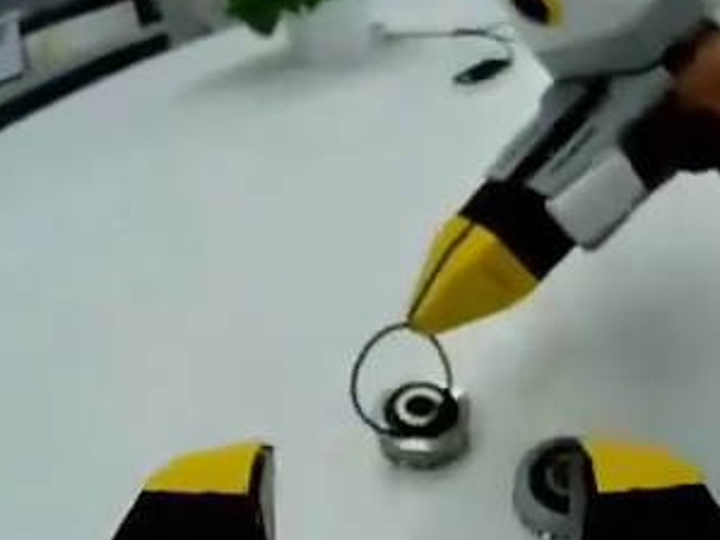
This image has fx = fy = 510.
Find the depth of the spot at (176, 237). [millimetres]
Approximately 392 mm.
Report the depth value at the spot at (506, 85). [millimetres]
Approximately 582 mm.
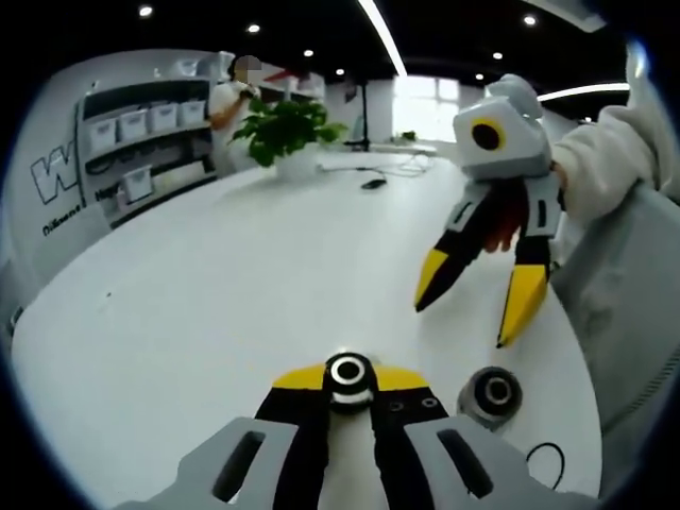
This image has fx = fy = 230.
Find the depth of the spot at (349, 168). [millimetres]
Approximately 890 mm.
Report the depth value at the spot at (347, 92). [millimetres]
Approximately 1829 mm.
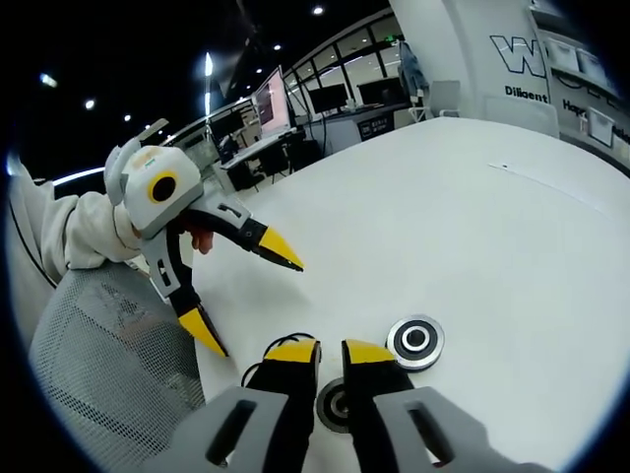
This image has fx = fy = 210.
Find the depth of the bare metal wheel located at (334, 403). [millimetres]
Approximately 103 mm.
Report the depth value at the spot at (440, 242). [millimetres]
Approximately 205 mm.
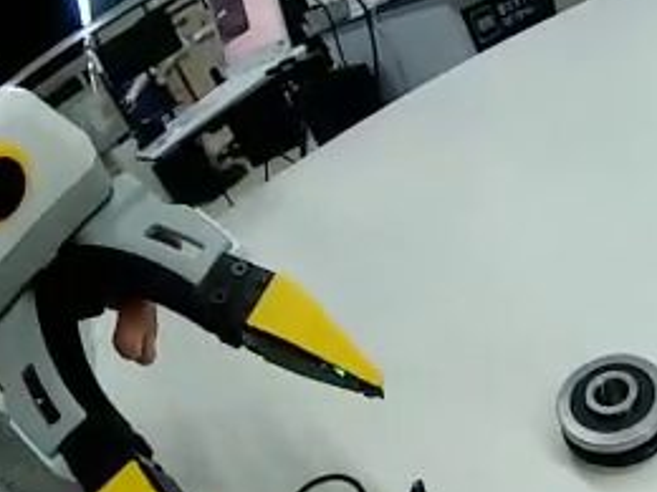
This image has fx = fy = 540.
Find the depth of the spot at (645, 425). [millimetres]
Approximately 144 mm.
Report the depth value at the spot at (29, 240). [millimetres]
Approximately 166 mm.
